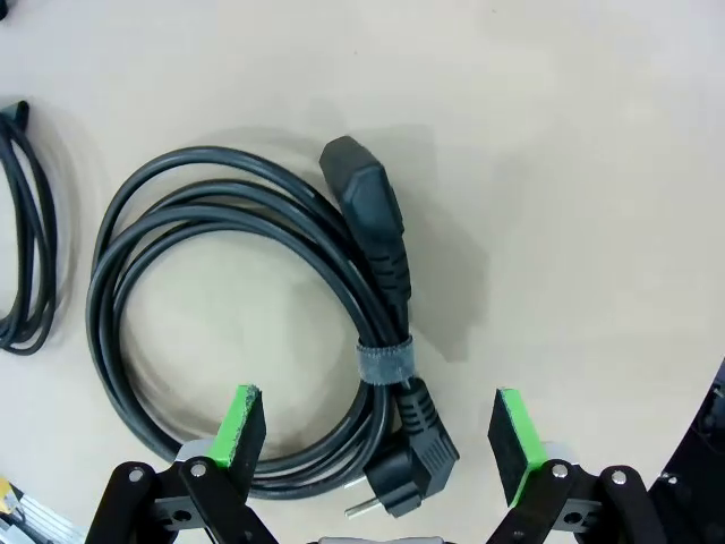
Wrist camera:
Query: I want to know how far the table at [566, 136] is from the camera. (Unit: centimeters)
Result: 14.3cm.
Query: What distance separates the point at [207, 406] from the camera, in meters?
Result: 0.184m.
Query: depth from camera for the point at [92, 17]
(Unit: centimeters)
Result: 13.8cm.
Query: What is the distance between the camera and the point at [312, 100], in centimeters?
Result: 14.6cm.
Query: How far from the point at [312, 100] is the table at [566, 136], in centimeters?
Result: 10.2cm.
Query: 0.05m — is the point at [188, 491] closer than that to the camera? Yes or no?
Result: No.
